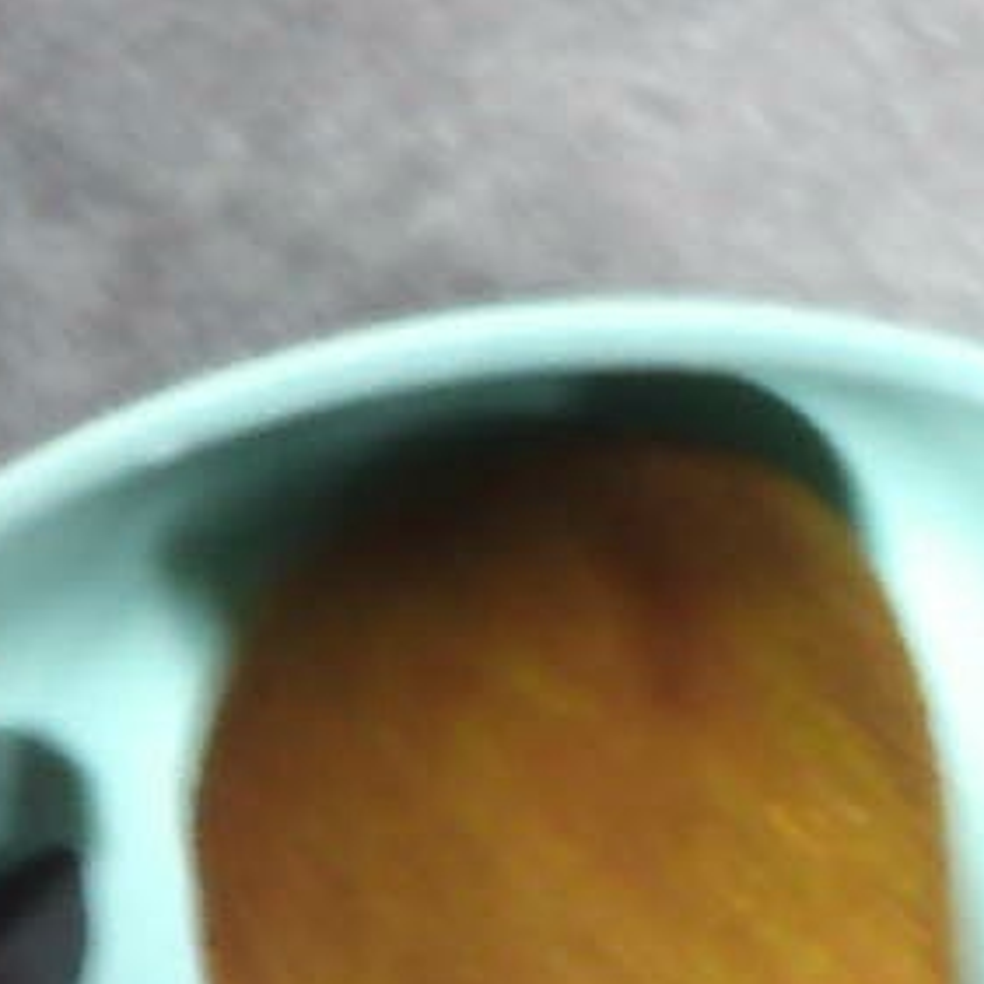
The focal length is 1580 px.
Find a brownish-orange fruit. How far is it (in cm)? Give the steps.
Position in the image: (572, 803)
Opposite edges: (206, 925), (942, 865)
Apparent span = √((942 − 206)² + (925 − 865)²) = 738 px
True span ≈ 4.9 cm
Depth = focal length × true span / apparent span = 1580 × 4.9 / 738 = 10.5 cm
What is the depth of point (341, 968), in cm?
10.0
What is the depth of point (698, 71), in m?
0.127
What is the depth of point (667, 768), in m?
0.099
